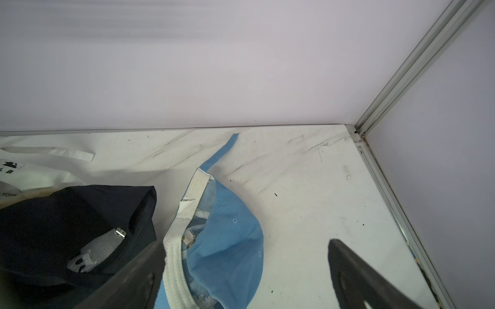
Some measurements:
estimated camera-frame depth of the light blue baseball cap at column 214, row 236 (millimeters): 267
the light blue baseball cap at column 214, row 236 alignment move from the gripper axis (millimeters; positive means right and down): [-48, 142]
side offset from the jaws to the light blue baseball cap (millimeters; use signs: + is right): -48
